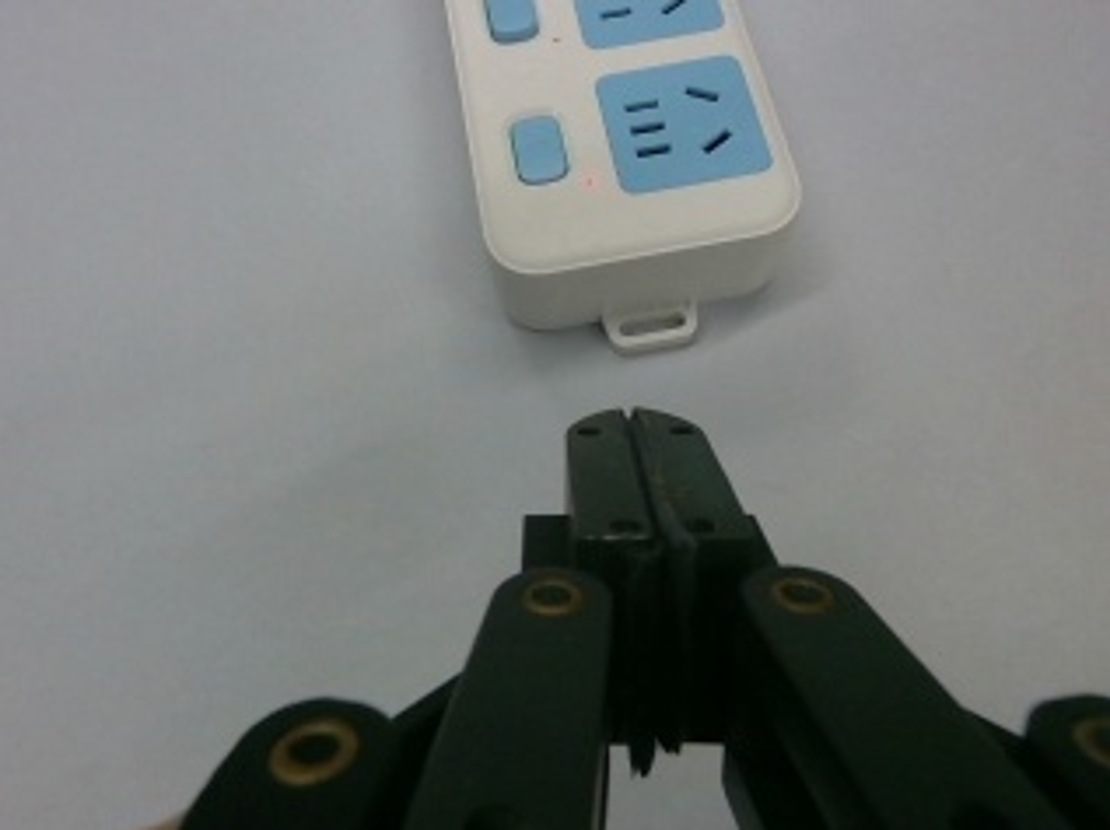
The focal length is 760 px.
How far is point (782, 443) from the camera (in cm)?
17.6
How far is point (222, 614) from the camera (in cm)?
16.7
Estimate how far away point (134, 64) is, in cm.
22.6
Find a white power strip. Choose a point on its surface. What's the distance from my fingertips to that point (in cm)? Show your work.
Where the fingertips would meet: pixel (632, 471), depth ≈ 11.4 cm
White power strip: pixel (635, 183), depth ≈ 16.7 cm
Forward = object depth - fingertip depth = 16.7 - 11.4 = 5.3 cm
Right of the fingertips ≈ 0.5 cm
Down from the fingertips ≈ -6.0 cm
Total distance = √(forward² + right² + down²) = √(5.3² + 0.5² + (-6.0)²) = 8.0 cm
